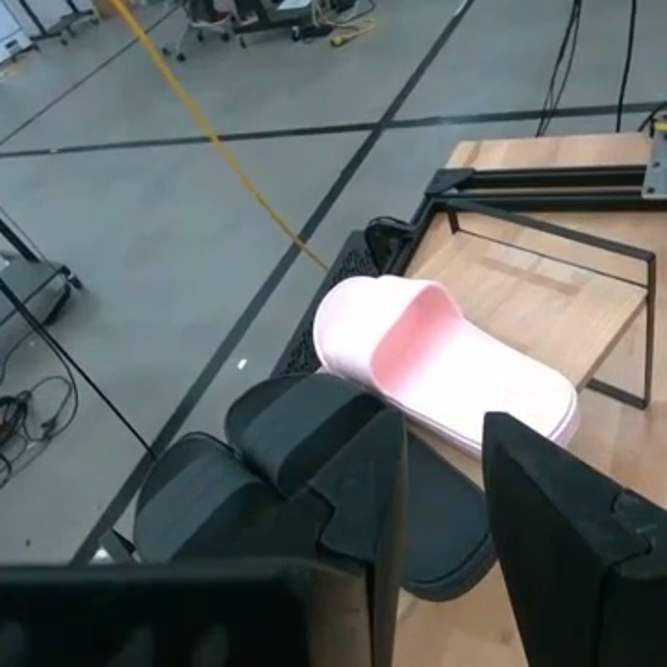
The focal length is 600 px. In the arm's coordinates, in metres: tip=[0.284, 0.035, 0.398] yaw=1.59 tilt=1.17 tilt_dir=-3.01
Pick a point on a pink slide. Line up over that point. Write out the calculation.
Pink slide: at (399, 343)
Where the gripper would land: below the image
Error right in the image ≈ -0.067 m
Error up in the image ≈ 0.259 m
Image right, in the arm's axes = (cos(yaw), sin(yaw)) = (cos(1.59), sin(1.59)) = (-0.019, 1.000)
Image up, in the arm's axes = (-sin(yaw), cos(yaw)) = (-1.000, -0.019)
Move = error right · image right + error up · image up = -0.067 · (-0.019, 1.000) + 0.259 · (-1.000, -0.019) = (-0.258, -0.072) m
New position = tip + move = (0.284, 0.035) + (-0.258, -0.072) = (0.026, -0.037) m
Distance to move = √((-0.258)² + (-0.072)²) = 0.268 m
Lined up before moving (within 0.02 m)? 0.268 ≥ 0.02, so no
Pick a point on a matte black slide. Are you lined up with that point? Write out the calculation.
Matte black slide: at (297, 417)
Where the gripper would land: below the image
Error right in the image ≈ -0.139 m
Error up in the image ≈ 0.198 m
Image right, in the arm's axes = (cos(yaw), sin(yaw)) = (cos(1.59), sin(1.59)) = (-0.019, 1.000)
Image up, in the arm's axes = (-sin(yaw), cos(yaw)) = (-1.000, -0.019)
Move = error right · image right + error up · image up = -0.139 · (-0.019, 1.000) + 0.198 · (-1.000, -0.019) = (-0.195, -0.143) m
New position = tip + move = (0.284, 0.035) + (-0.195, -0.143) = (0.089, -0.108) m
Distance to move = √((-0.195)² + (-0.143)²) = 0.242 m
Lined up (within 0.02 m)? 0.242 ≥ 0.02, so no
